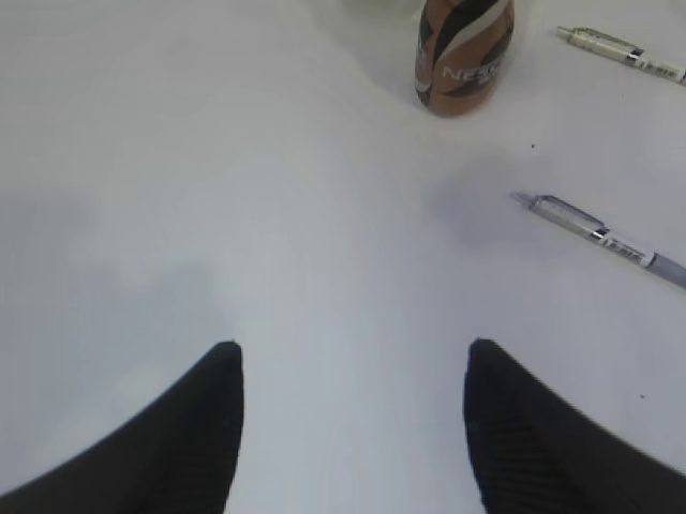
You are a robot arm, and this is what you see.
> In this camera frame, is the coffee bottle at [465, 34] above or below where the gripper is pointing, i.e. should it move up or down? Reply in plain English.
In the picture, up.
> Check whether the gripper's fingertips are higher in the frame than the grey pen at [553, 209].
No.
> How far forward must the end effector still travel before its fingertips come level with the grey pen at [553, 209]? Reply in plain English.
Close to 24.3 cm.
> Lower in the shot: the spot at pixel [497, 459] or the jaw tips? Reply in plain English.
In the shot, the spot at pixel [497, 459] appears lower than the jaw tips.
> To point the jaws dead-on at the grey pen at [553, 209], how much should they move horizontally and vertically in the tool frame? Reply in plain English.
Move 13.8 cm to the right and 3.7 cm down.
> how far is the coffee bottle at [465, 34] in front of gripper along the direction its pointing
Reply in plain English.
That'd be 22.0 cm.
